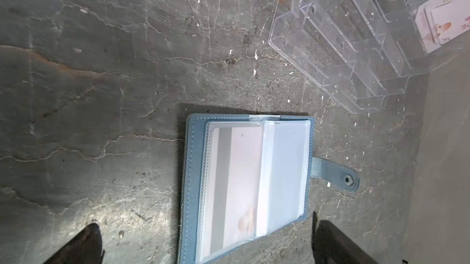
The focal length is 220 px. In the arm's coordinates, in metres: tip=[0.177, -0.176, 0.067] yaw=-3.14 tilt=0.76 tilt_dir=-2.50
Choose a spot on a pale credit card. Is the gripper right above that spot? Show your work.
Pale credit card: pixel (234, 185)
Spot straight below the gripper: (150, 194)
Offset right in the picture ≈ 0.062 m
Offset up in the picture ≈ -0.005 m, ignoring height (the point only appears above the landing spot because of the viewpoint)
Picture right, in the arm's axes = (cos(yaw), sin(yaw)) = (cos(-3.14), sin(-3.14)) = (-1.000, -0.002)
Picture up, in the arm's axes = (-sin(yaw), cos(yaw)) = (0.002, -1.000)
Move = offset right × picture right + offset up × picture up = 0.062 × (-1.000, -0.002) + (-0.005) × (0.002, -1.000) = (-0.062, 0.005) m
Target = tip + move = (0.177, -0.176) + (-0.062, 0.005) = (0.115, -0.171) m
Distance to move = √((-0.062)² + 0.005²) = 0.062 m
Lined up (within 0.02 m)? 0.062 ≥ 0.02, so no
